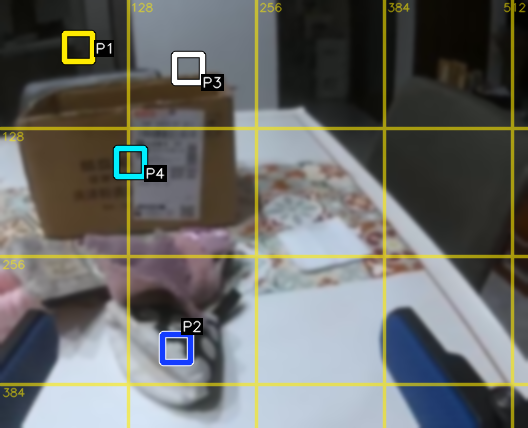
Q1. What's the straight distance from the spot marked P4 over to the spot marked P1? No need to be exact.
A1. 161 centimeters

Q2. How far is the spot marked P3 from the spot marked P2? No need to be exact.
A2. 150 centimeters

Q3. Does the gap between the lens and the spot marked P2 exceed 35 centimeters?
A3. no

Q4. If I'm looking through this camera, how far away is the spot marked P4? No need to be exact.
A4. 40 centimeters

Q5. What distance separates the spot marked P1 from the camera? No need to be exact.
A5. 165 centimeters

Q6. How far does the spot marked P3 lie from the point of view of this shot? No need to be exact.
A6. 156 centimeters

